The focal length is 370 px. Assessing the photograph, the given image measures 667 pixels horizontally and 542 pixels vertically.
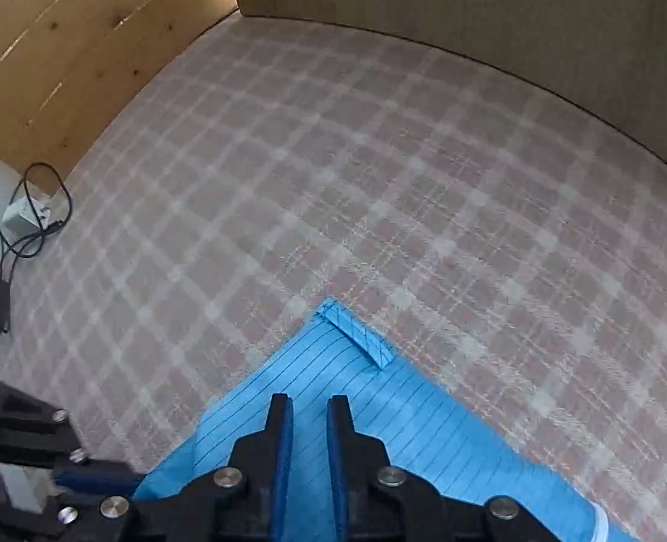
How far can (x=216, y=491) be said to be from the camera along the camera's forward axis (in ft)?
0.22

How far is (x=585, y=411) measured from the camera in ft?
0.63

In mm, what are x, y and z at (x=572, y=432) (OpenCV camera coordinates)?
(160, 100, 190)

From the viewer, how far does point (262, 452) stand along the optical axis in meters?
0.09

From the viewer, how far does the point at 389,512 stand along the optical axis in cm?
6.6

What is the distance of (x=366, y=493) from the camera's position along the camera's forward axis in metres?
0.07

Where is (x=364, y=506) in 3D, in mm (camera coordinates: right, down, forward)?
(7, 50, 68)

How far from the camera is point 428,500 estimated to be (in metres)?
0.07

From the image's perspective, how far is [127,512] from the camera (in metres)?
0.06

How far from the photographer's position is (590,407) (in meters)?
0.19

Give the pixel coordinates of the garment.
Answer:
(429, 449)

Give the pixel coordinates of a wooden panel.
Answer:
(67, 45)
